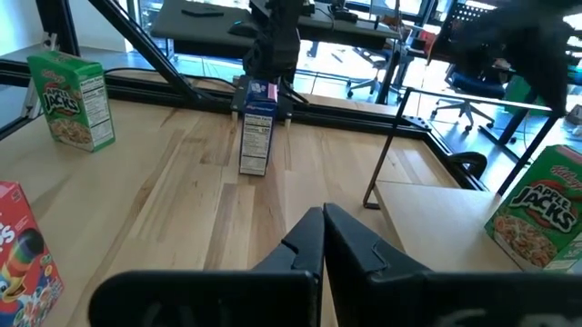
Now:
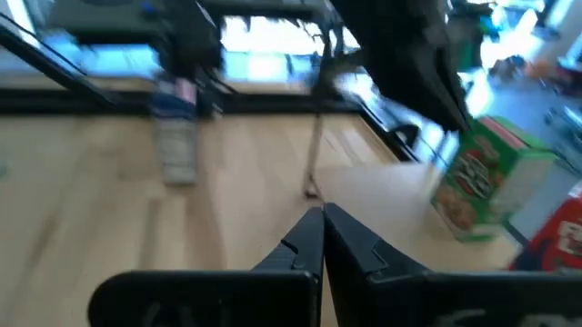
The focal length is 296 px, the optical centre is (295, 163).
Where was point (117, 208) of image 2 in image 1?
[199, 187]
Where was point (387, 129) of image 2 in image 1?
[450, 154]
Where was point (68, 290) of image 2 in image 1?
[157, 245]
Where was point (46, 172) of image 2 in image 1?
[146, 148]
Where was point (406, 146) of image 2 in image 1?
[471, 176]
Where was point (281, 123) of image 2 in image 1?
[346, 138]
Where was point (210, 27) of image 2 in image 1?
[297, 42]
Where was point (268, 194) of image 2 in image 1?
[330, 198]
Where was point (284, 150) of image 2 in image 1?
[347, 161]
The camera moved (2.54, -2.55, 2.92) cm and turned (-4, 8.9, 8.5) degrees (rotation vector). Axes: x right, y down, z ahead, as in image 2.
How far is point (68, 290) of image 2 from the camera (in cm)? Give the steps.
In image 1: (157, 245)
Lens distortion: small
Corrected for the turn = (157, 245) rotated by (4, -8.9, -8.5) degrees = (114, 253)
Parallax in x = 114 - 68 = 46 px
Pixels from centre = 114 - 295 = -181 px
Depth = (focal length · move right - pixels from centre · move ahead) / parallax = (296 · 2.54 - (-181) · 2.92) / 46 = (751.84 - (-528.52)) / 46 = 1280.36 / 46 = 27.8 cm
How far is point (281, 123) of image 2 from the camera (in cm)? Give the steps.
In image 1: (346, 138)
Lens distortion: small
Corrected for the turn = (346, 138) rotated by (4, -8.9, -8.5) degrees = (294, 114)
Parallax in x = 294 - 281 = 13 px
Pixels from centre = 294 - 295 = -1 px
Depth = (focal length · move right - pixels from centre · move ahead) / parallax = (296 · 2.54 - (-1) · 2.92) / 13 = (751.84 - (-2.92)) / 13 = 754.76 / 13 = 58.1 cm
